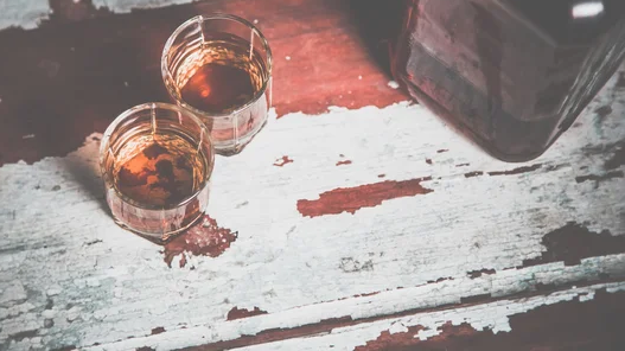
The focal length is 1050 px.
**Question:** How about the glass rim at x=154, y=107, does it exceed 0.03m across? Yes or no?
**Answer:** yes

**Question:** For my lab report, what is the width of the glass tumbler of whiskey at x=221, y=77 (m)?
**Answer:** Just about 0.063m.

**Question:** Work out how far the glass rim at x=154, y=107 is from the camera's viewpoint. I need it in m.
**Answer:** Roughly 0.589m from the viewpoint.

